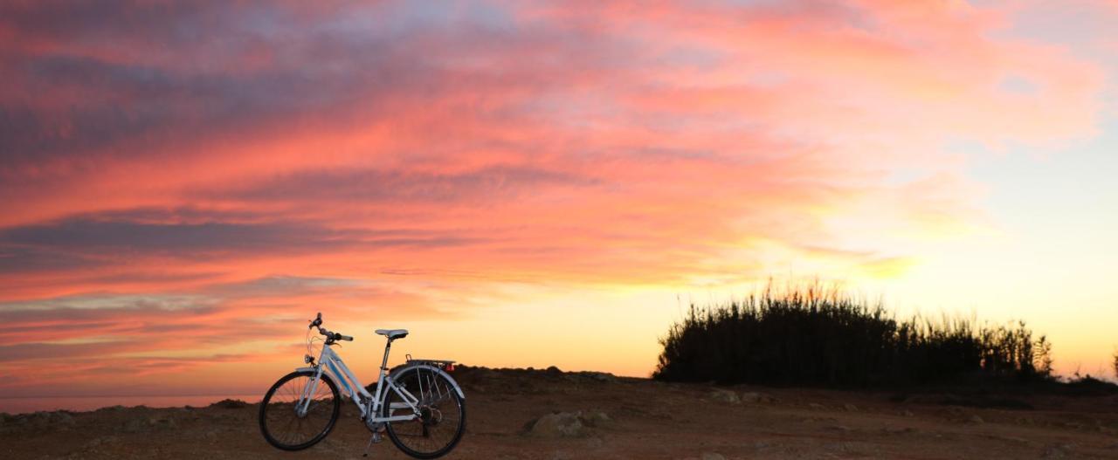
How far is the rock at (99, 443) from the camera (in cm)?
985.2
